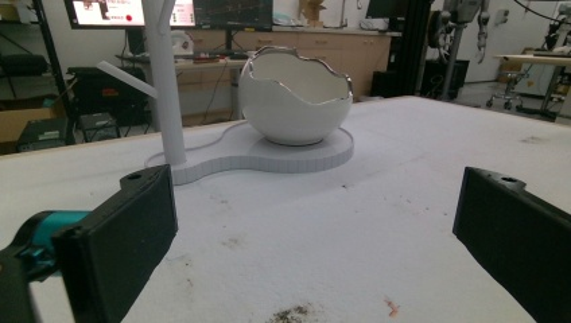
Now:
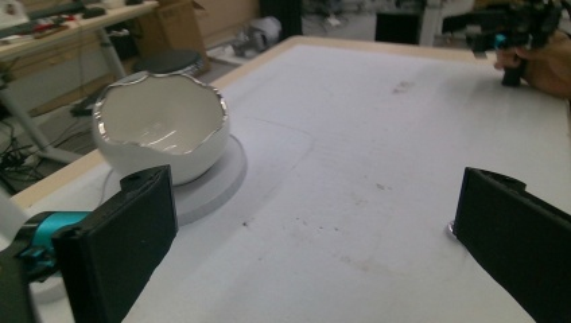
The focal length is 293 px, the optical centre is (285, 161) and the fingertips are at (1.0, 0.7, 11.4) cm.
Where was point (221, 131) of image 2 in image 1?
[344, 101]
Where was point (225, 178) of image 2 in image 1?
[331, 150]
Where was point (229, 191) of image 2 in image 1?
[334, 160]
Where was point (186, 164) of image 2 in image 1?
[305, 119]
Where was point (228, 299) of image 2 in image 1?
[318, 228]
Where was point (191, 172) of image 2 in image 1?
[306, 133]
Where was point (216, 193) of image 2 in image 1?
[322, 156]
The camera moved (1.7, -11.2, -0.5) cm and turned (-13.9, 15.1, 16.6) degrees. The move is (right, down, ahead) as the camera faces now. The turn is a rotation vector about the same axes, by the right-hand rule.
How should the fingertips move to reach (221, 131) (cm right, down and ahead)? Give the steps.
Match in image 1: (344, 101)
Lens distortion: small
With the camera's turn undone = (344, 101) rotated by (13.9, -15.1, -16.6) degrees = (236, 19)
Shift in y = 19 − 131 = -112 px
Pixels from centre = 19 − 161 = -142 px
Depth = (focal length × move down − pixels from centre × move ahead) ÷ shift = (293 × (-11.2) − (-142) × (-0.5)) ÷ (-112) = (-3281.6 − 71) ÷ (-112) = -3352.6 ÷ (-112) = 29.9 cm
Right of the camera = (x − centre x) × depth ÷ focal length = (221 − 285) × 29.9 ÷ 293 = -6.5 cm
Down from the camera = (y − centre y) × depth ÷ focal length = (131 − 161) × 29.9 ÷ 293 = -3.1 cm
From the fingertips = (right, down, depth) − fingertips = (-6.5, -3.1, 29.9) − (1.0, 0.7, 11.4) = (-7.5, -3.8, 18.5) cm
Between the fingers? no
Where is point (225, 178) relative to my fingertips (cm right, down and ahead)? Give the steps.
Match in image 1: (331, 150)
Lens distortion: small
With the camera's turn undone = (331, 150) rotated by (13.9, -15.1, -16.6) degrees = (238, 76)
Shift in y = 76 − 178 = -102 px
Pixels from centre = 76 − 161 = -85 px
Depth = (focal length × move down − pixels from centre × move ahead) ÷ shift = (293 × (-11.2) − (-85) × (-0.5)) ÷ (-102) = (-3281.6 − 42.5) ÷ (-102) = -3324.1 ÷ (-102) = 32.6 cm
Right of the camera = (x − centre x) × depth ÷ focal length = (225 − 285) × 32.6 ÷ 293 = -6.7 cm
Down from the camera = (y − centre y) × depth ÷ focal length = (178 − 161) × 32.6 ÷ 293 = 1.9 cm
From the fingertips = (right, down, depth) − fingertips = (-6.7, 1.9, 32.6) − (1.0, 0.7, 11.4) = (-7.7, 1.2, 21.2) cm
Between the fingers? no
